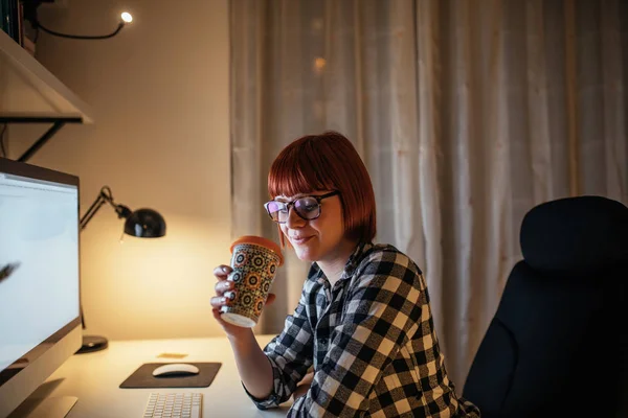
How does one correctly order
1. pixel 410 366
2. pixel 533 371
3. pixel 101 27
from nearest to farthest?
pixel 410 366
pixel 533 371
pixel 101 27

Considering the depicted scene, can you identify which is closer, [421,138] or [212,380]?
[212,380]

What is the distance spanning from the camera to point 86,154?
1.67m

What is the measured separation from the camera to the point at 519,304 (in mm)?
1166

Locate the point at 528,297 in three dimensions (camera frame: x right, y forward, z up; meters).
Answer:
(0.51, 1.15, -0.21)

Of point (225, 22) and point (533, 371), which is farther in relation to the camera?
point (225, 22)

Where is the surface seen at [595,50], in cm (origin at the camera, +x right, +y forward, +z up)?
(107, 181, 60)

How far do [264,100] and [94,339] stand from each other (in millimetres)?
978

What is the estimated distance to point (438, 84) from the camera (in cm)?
177

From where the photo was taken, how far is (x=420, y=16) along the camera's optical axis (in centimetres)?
171

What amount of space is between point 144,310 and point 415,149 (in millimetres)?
1121

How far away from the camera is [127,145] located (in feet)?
5.54

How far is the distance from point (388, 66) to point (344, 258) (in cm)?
103

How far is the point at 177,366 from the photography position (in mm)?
1201

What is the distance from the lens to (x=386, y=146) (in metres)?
1.76

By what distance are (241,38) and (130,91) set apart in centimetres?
44

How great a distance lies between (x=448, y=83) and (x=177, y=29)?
3.31 ft

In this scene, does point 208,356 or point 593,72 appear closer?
point 208,356

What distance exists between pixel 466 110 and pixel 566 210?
738 millimetres

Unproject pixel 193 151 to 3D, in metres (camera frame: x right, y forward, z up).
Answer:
(-0.43, 1.71, 0.21)

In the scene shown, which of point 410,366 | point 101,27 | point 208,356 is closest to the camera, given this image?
point 410,366

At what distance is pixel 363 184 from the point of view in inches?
36.3

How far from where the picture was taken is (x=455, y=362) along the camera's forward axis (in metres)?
1.77
